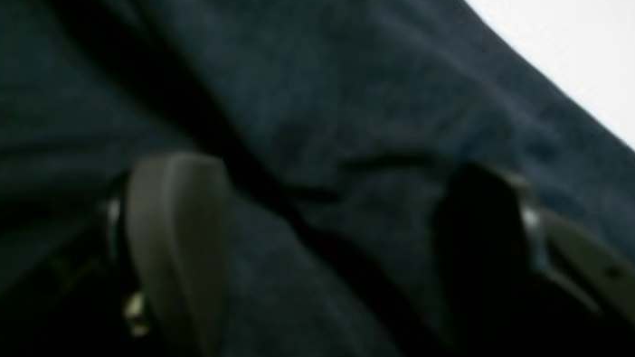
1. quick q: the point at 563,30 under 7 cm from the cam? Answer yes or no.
no
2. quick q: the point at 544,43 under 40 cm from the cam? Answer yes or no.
yes
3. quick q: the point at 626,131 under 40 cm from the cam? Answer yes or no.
yes
